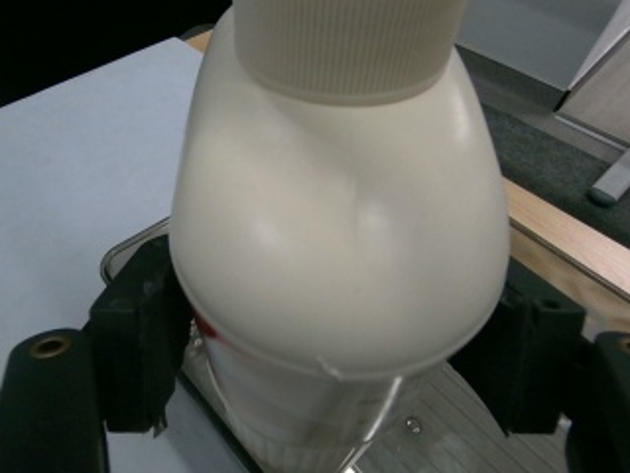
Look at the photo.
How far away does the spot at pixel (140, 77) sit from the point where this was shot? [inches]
Its depth is about 14.9 inches.
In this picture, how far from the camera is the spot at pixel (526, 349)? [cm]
About 7.5 centimeters from the camera.
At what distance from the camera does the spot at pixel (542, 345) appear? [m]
That's 0.074 meters.
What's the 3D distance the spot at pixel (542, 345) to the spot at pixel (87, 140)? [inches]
I'd say 13.5 inches.
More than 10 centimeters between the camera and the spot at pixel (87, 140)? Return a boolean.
True
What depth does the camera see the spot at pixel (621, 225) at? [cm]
That's 118.2 centimeters.
